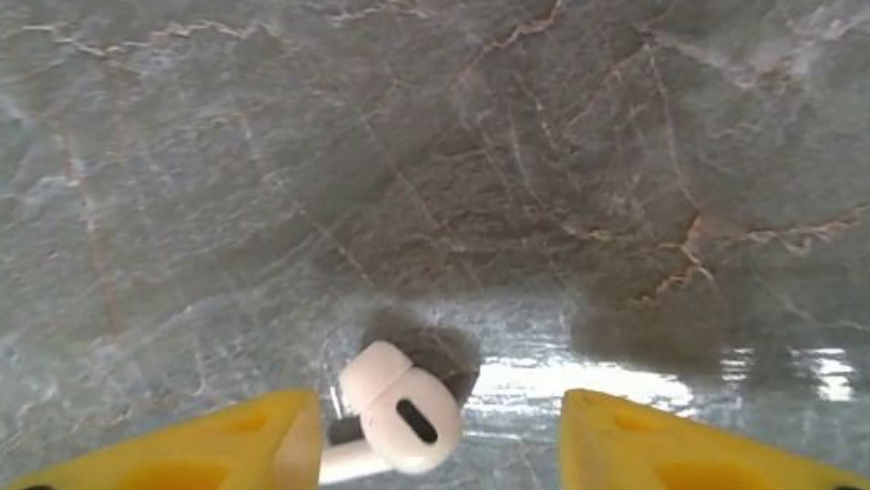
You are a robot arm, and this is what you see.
### How far ahead of the fingertips is the earbud near (395, 413), measured along the gripper's pointing direction? Measure in centimetres. Answer in JSON.
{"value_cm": 0.7}

### Lateral offset, tool tip to the earbud near (395, 413)? Measure in centimetres. Answer in JSON. Positive means left.
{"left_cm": 0.7}

